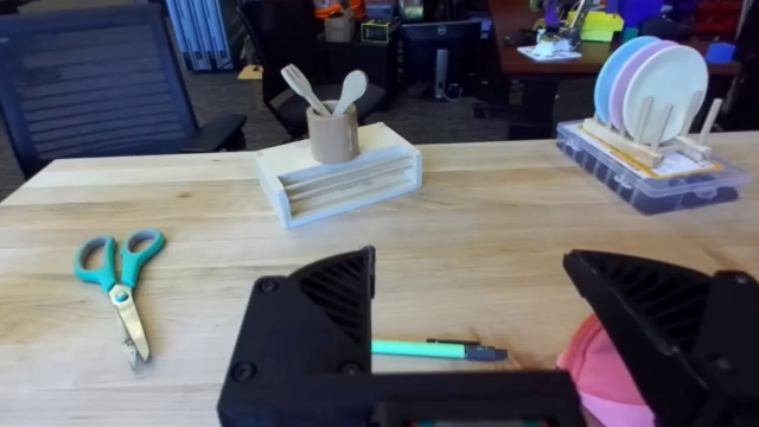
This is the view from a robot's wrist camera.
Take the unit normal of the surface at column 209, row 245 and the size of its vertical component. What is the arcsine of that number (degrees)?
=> 90 deg
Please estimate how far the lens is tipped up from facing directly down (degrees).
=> 56 deg
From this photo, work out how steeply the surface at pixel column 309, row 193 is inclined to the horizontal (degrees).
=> 86 deg
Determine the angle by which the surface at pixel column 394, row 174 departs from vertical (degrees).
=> 16 deg
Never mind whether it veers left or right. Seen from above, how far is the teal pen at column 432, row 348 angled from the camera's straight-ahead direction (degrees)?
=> 84 deg
